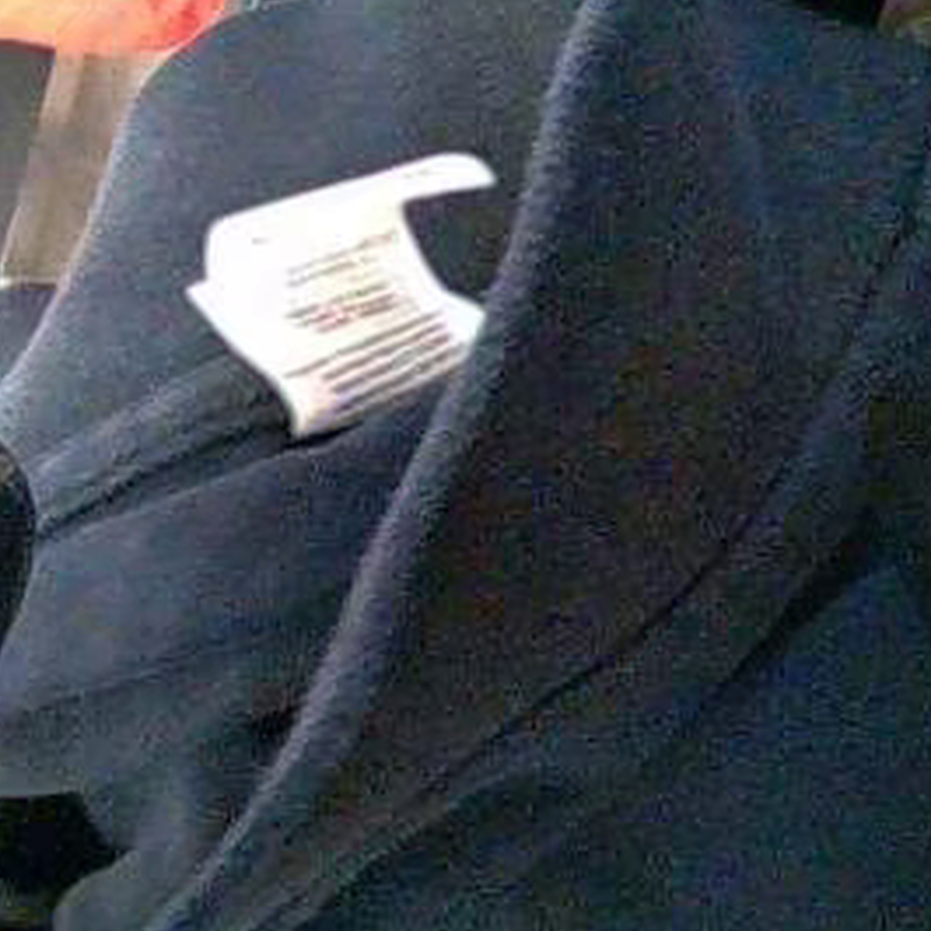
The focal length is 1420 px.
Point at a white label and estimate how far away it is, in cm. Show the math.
Position in the image: (316, 288)
Edge pixels: (326, 186), (389, 401)
Span in the image = sqrt((389 - 326)^2 + (401 - 186)^2) = 224 px
Real span: about 2.6 cm
Distance from the camera = focal length * real span / span in the image = 1420 * 2.6 / 224 = 16.5 cm
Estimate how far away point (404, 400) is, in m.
0.155
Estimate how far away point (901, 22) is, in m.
0.235
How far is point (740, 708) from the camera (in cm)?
12.9
